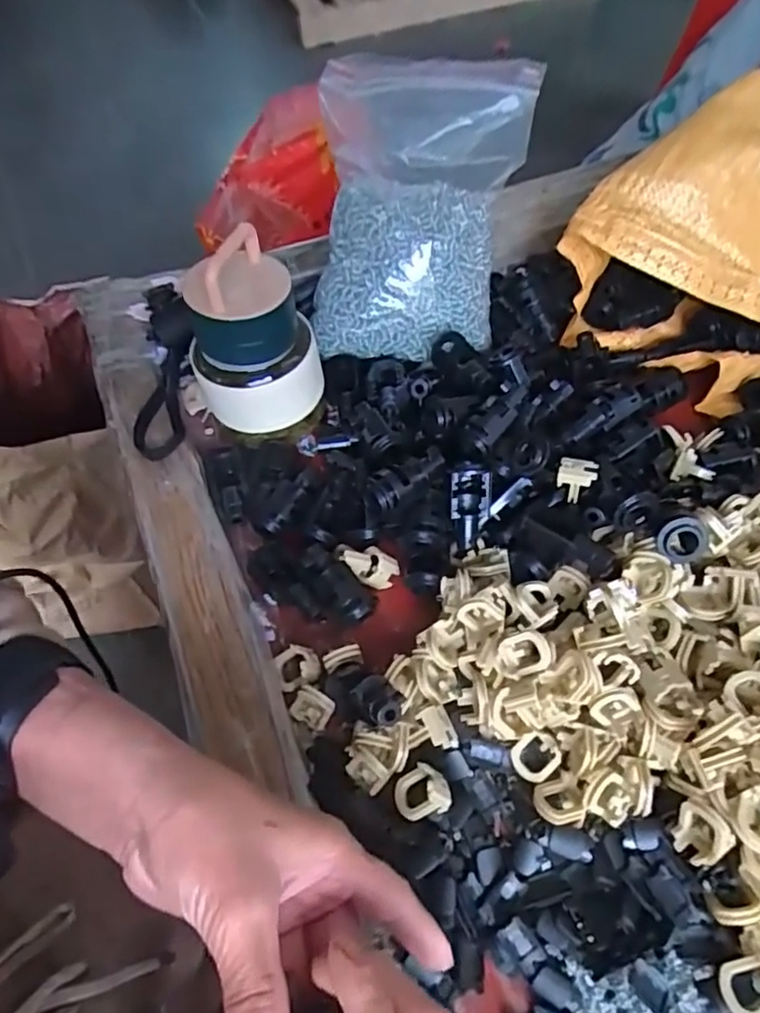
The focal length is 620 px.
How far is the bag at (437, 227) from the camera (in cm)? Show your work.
Edges: (428, 59), (428, 357)
Physical size ~ 20.8 cm
Size in pixels = 357 - 59 = 298 px
Depth = focal length * physical size / size in pixels = 620 * 20.8 / 298 = 43.3 cm
